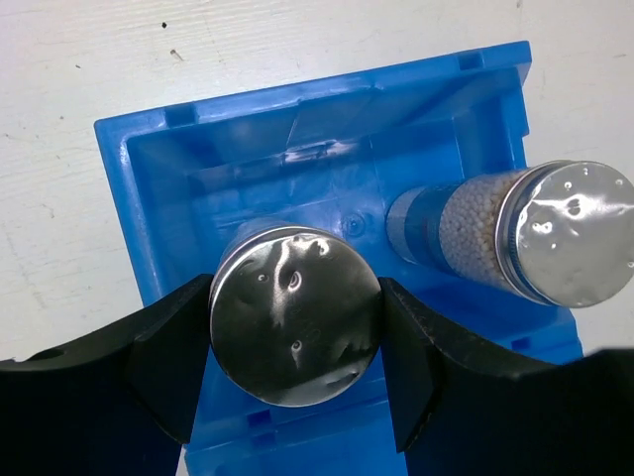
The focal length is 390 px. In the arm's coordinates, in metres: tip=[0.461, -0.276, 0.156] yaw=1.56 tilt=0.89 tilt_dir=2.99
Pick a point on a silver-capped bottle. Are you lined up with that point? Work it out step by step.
Silver-capped bottle: pixel (296, 316)
Spot straight below the gripper: (295, 285)
Offset right in the image ~ -0.004 m
Offset up in the image ~ -0.006 m
Image right, in the arm's axes = (cos(yaw), sin(yaw)) = (cos(1.56), sin(1.56)) = (0.011, 1.000)
Image up, in the arm's axes = (-sin(yaw), cos(yaw)) = (-1.000, 0.011)
Move = offset right * image right + offset up * image up = -0.004 * (0.011, 1.000) + (-0.006) * (-1.000, 0.011) = (0.006, -0.004) m
New position = tip + move = (0.461, -0.276) + (0.006, -0.004) = (0.467, -0.280) m
Distance to move = sqrt(0.006**2 + (-0.004)**2) = 0.007 m
Lined up (within 0.02 m)? 0.007 < 0.02, so yes
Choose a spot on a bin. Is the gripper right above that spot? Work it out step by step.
Bin: pixel (149, 178)
Spot straight below the gripper: (295, 285)
Offset right in the image ~ -0.065 m
Offset up in the image ~ 0.046 m
Image right, in the arm's axes = (cos(yaw), sin(yaw)) = (cos(1.56), sin(1.56)) = (0.011, 1.000)
Image up, in the arm's axes = (-sin(yaw), cos(yaw)) = (-1.000, 0.011)
Move = offset right * image right + offset up * image up = -0.065 * (0.011, 1.000) + 0.046 * (-1.000, 0.011) = (-0.047, -0.064) m
New position = tip + move = (0.461, -0.276) + (-0.047, -0.064) = (0.414, -0.340) m
Distance to move = sqrt((-0.047)**2 + (-0.064)**2) = 0.079 m
Lined up (within 0.02 m)? 0.079 >= 0.02, so no
